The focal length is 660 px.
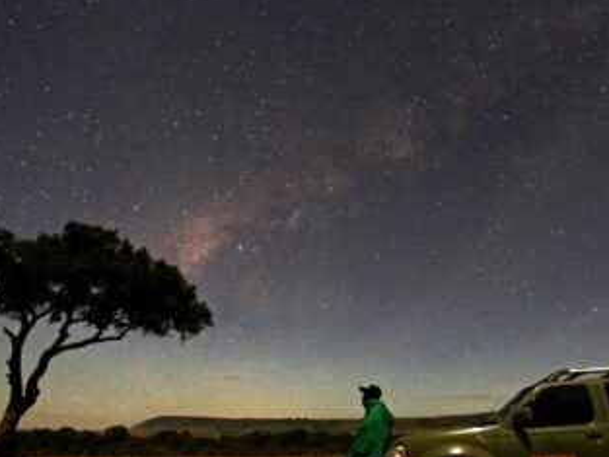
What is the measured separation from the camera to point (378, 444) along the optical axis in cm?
971

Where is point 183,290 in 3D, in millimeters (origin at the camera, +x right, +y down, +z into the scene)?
(-5146, 2775, 30064)

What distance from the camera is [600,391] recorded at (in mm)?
8959

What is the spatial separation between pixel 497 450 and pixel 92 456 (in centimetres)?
3396

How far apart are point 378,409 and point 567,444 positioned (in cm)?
276

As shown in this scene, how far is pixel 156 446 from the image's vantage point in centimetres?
4856

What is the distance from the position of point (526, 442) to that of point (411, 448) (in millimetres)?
1581

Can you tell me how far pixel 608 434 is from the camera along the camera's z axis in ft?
28.3

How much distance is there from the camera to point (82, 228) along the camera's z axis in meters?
29.8

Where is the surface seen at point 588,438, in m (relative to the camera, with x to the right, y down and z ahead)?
(3.88, 2.89, 8.68)

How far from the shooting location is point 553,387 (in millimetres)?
9215

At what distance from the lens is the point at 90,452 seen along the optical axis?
133 ft

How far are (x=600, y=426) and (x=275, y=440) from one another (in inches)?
1929

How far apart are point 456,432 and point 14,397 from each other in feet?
76.3

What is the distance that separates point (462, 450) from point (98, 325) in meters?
23.1

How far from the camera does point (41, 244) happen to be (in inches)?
1144

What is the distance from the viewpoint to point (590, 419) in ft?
29.1

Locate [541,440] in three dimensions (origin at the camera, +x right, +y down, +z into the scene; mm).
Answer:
(3252, 2917, 8779)
